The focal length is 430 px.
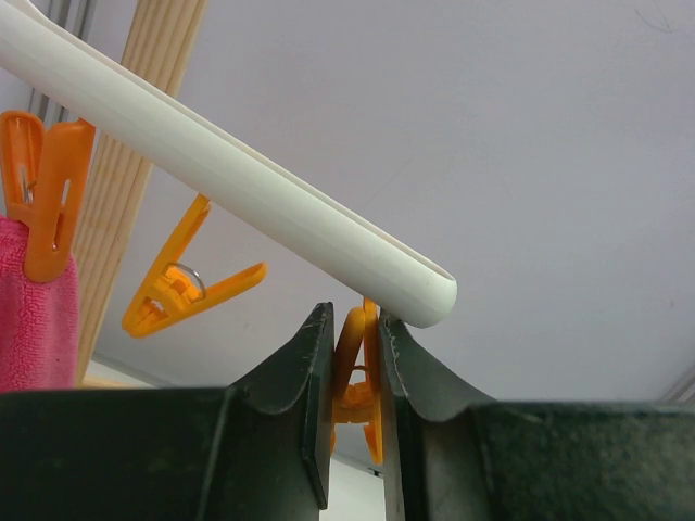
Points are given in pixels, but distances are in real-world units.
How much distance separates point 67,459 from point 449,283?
4.15 inches

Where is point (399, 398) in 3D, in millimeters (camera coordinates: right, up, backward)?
(8, -22, -69)

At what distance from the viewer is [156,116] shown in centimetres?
11.8

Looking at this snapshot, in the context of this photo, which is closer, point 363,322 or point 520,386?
point 363,322

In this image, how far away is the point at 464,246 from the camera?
590 mm

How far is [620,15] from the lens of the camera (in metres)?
0.49

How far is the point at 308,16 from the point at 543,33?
0.917 feet

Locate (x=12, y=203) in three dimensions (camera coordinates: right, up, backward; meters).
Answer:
(-0.111, 0.019, -0.137)

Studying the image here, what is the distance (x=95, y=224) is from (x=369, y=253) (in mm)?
380

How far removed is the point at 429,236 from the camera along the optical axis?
586 mm

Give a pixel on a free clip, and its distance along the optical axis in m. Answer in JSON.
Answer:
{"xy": [179, 288], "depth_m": 0.146}

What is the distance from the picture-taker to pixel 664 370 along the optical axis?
0.65 meters

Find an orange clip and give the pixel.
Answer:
(358, 364)

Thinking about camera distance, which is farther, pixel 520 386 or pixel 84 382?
pixel 520 386

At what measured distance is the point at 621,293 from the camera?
1.998 ft

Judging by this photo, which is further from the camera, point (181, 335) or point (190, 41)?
point (181, 335)

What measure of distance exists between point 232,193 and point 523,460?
0.346 feet

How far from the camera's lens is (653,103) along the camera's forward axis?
1.710ft

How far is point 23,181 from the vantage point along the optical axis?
5.36 inches
